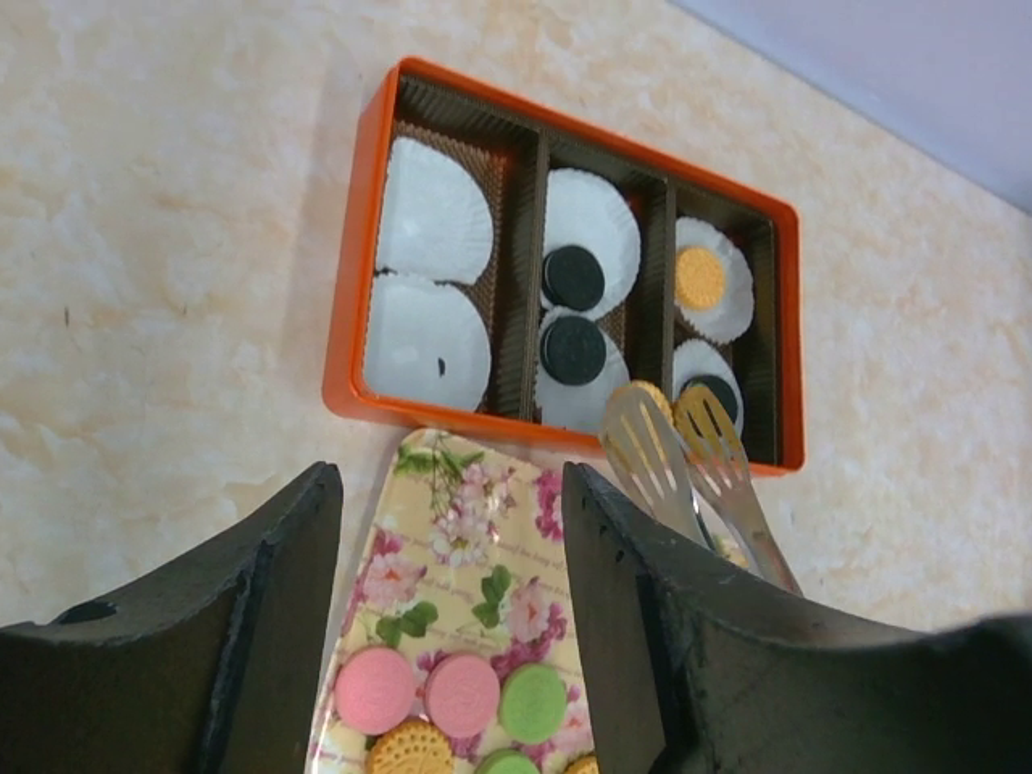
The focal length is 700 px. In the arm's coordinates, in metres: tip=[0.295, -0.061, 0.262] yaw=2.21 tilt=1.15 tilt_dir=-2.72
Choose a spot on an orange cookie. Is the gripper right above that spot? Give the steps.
Orange cookie: pixel (700, 278)
Going straight down, the gripper lands at: (247, 518)
Offset right in the image: about 0.314 m
Offset up in the image: about 0.184 m
Image right, in the arm's axes = (cos(yaw), sin(yaw)) = (cos(2.21), sin(2.21)) = (-0.597, 0.803)
Image up, in the arm's axes = (-sin(yaw), cos(yaw)) = (-0.803, -0.597)
Move = offset right * image right + offset up * image up = 0.314 * (-0.597, 0.803) + 0.184 * (-0.803, -0.597) = (-0.335, 0.142) m
Target = tip + move = (0.295, -0.061) + (-0.335, 0.142) = (-0.040, 0.081) m
Distance to move = sqrt((-0.335)^2 + 0.142^2) = 0.364 m
Lined up (within 0.02 m)? 0.364 >= 0.02, so no
